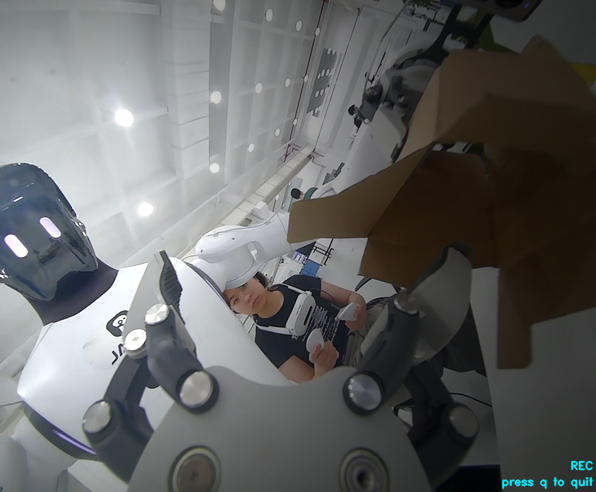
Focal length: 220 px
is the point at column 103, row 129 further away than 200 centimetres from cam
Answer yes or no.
yes

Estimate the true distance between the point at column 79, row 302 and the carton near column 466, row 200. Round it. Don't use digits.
forty-nine centimetres

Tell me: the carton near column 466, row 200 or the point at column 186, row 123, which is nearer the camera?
the carton near column 466, row 200

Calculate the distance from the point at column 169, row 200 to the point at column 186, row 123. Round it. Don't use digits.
one hundred forty-six centimetres

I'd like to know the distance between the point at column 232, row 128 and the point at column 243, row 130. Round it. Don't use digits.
thirty-one centimetres

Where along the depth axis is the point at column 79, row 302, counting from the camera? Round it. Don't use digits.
thirty centimetres

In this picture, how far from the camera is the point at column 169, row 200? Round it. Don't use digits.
four hundred twenty-six centimetres

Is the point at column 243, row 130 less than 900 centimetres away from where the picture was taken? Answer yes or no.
yes

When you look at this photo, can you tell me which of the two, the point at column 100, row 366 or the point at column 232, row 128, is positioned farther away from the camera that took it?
the point at column 232, row 128

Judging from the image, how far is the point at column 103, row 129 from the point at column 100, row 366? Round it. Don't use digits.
four hundred four centimetres

